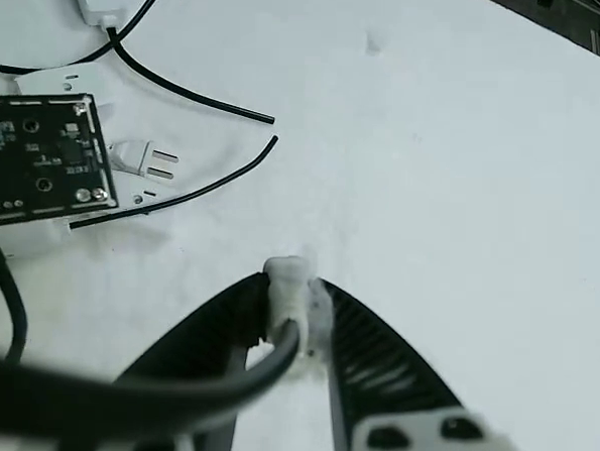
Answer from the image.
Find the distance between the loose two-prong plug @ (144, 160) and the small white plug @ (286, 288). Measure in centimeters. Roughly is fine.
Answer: 19 centimetres.
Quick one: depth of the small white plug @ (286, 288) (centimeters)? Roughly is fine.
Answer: 12 centimetres.
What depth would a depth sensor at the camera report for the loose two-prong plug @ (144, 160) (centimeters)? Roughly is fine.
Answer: 28 centimetres.
